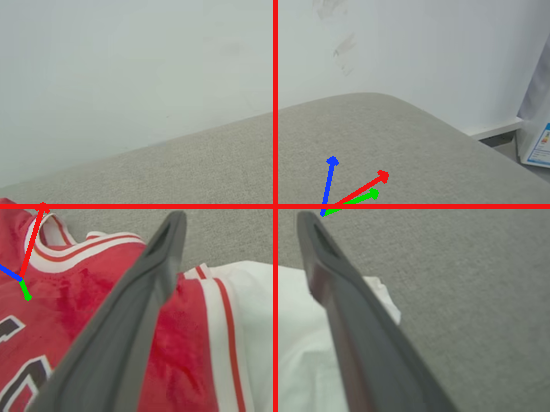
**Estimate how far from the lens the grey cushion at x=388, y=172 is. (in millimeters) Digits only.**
283

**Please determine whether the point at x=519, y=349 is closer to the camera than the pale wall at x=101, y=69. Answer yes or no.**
yes

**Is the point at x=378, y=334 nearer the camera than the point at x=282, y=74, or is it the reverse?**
point at x=378, y=334

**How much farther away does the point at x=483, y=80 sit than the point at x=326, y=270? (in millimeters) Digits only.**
624

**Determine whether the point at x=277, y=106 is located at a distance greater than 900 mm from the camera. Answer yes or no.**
no

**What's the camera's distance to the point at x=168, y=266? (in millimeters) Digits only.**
83

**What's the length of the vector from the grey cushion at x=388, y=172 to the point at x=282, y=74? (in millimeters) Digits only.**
369

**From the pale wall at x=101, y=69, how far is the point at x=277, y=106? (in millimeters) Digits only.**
341

